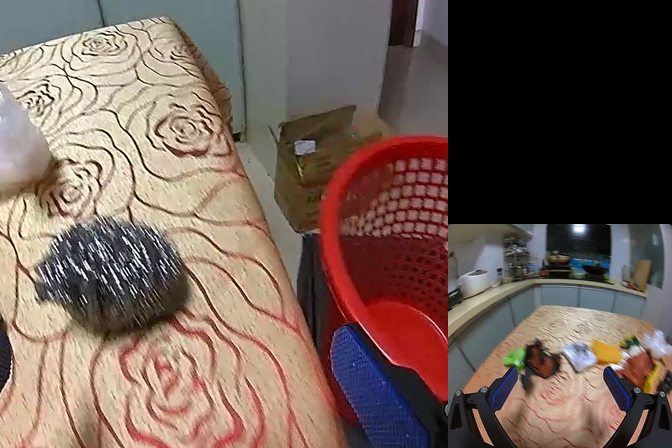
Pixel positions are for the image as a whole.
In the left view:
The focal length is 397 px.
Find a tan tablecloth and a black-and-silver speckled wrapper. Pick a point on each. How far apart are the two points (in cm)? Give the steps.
Tan tablecloth: at (173, 107), depth ≈ 30.6 cm
Black-and-silver speckled wrapper: at (113, 272), depth ≈ 15.6 cm
Difference across the image ≈ 11.3 cm
Depth difference = 30.6 - 15.6 = 15.0 cm
Total distance = √(difference across the image² + depth difference²) = √(11.3² + 15.0²) = 18.8 cm
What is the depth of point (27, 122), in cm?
23.6
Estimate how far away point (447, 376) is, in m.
0.282
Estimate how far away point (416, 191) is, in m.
0.271
